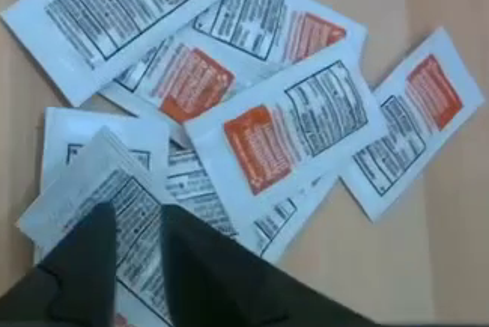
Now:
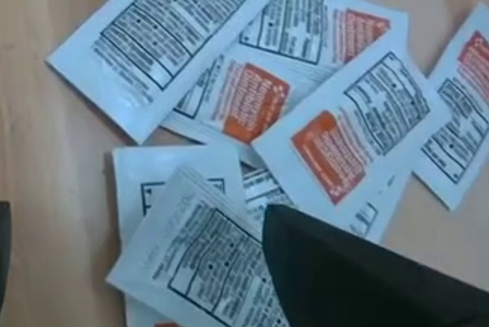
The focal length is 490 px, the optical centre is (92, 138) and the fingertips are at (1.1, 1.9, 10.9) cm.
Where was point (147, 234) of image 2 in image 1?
[62, 189]
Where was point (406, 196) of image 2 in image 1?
[329, 199]
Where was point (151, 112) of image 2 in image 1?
[91, 78]
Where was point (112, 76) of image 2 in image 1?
[59, 38]
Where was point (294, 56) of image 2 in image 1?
[243, 49]
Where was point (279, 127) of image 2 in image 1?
[214, 113]
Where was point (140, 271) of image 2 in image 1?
[49, 222]
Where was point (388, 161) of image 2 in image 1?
[316, 163]
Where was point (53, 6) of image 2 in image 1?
out of view
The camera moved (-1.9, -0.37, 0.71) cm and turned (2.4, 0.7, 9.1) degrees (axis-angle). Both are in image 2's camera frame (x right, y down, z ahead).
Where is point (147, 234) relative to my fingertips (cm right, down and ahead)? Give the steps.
Same point in image 1: (62, 189)
Lens distortion: small
Corrected for the turn = (62, 189) rotated by (-2.4, -0.7, -9.1) degrees = (66, 214)
Shift in x = 66 - 147 = -81 px
Pixels from centre = 66 - 92 = -26 px
Depth = (focal length · move right - pixels from centre · move ahead) / shift = (490 · (-1.9) - (-26) · 0.71) / (-81) = (-931 - (-18.46)) / (-81) = -912.54 / (-81) = 11.3 cm
Right of the camera = (x - centre x) · depth / focal length = (147 - 92) · 11.3 / 490 = 1.3 cm
Down from the camera = (y - centre y) · depth / focal length = (234 - 138) · 11.3 / 490 = 2.2 cm
Offset = (right, down, depth) - fingertips = (1.3, 2.2, 11.3) - (1.1, 1.9, 10.9) = (0.2, 0.3, 0.4) cm
Is that point where the fingertips would close? yes
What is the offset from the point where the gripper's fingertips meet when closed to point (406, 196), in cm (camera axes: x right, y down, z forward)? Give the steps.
Same point in image 1: (329, 199)
Lens distortion: small
Corrected for the turn = (329, 199) rotated by (-2.4, -0.7, -9.1) degrees = (331, 182)
Shift in x = 331 - 406 = -75 px
Pixels from centre = 331 - 92 = 239 px
Depth = (focal length · move right - pixels from centre · move ahead) / shift = (490 · (-1.9) - 239 · 0.71) / (-75) = (-931 - 169.69) / (-75) = -1100.69 / (-75) = 14.7 cm
Right of the camera = (x - centre x) · depth / focal length = (406 - 92) · 14.7 / 490 = 9.4 cm
Down from the camera = (y - centre y) · depth / focal length = (196 - 138) · 14.7 / 490 = 1.7 cm
Offset = (right, down, depth) - fingertips = (9.4, 1.7, 14.7) - (1.1, 1.9, 10.9) = (8.3, -0.2, 3.8) cm
Is that point where the fingertips would close? no
